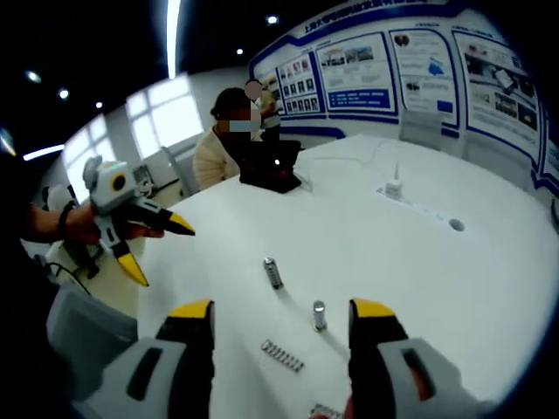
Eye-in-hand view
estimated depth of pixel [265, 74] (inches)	119.6
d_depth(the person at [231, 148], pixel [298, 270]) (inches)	21.3
